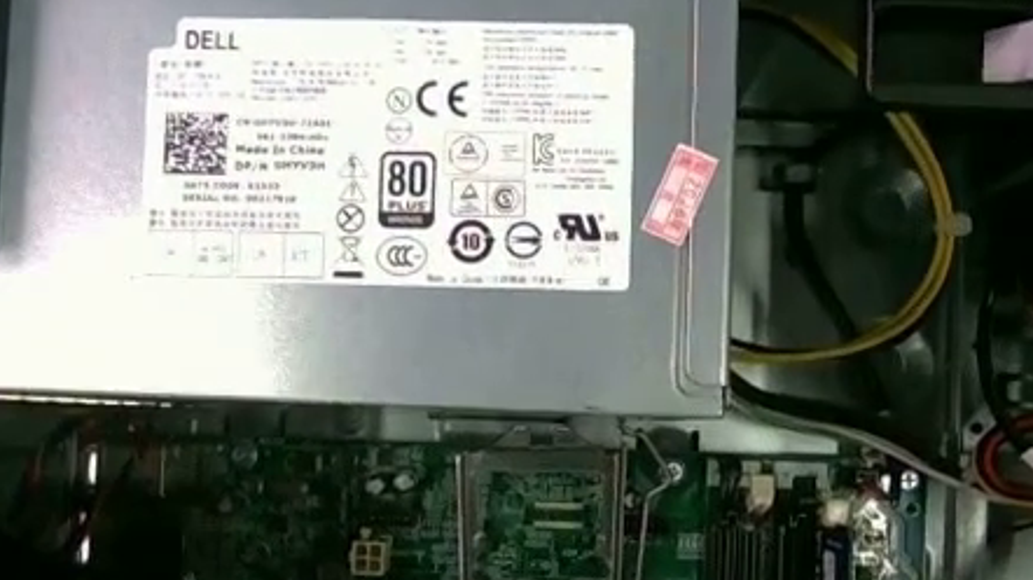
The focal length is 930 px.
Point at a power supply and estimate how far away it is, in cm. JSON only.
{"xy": [75, 106], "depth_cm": 14.7}
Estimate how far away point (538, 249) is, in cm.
14.6
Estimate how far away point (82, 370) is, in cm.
14.6
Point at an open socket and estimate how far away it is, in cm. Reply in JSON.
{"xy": [541, 529], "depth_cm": 28.5}
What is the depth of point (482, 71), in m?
0.147
